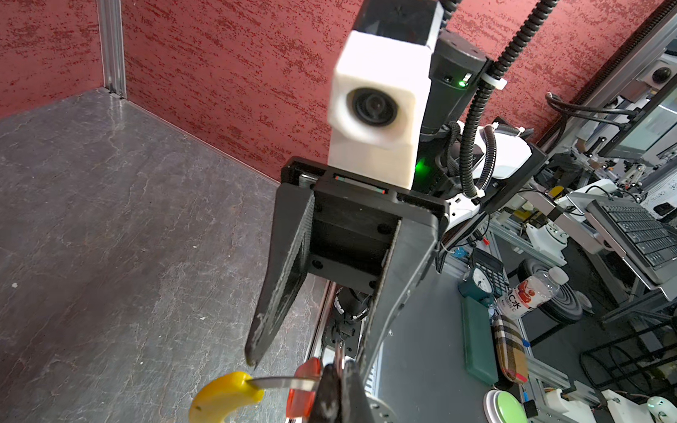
Tell me which of the green button at x=507, y=411 and pixel x=246, y=85 sits nearer to the lens.
The green button at x=507, y=411.
What is the depth value of pixel x=13, y=338? Roughly is fine.
Around 354 mm.
How far does pixel x=388, y=232 sit from the green button at x=507, y=411? Roughly is fine.
Around 626 mm.
Give me the depth of pixel x=373, y=37. Roughly is fine.
Around 99 mm.
If I'm looking through this camera, how far away is pixel x=364, y=364? Roughly is fine.
Around 112 mm.
What's the as-the-crow-flies distance from pixel x=415, y=229 to pixel x=115, y=199? Roughly is fine.
Around 609 mm.
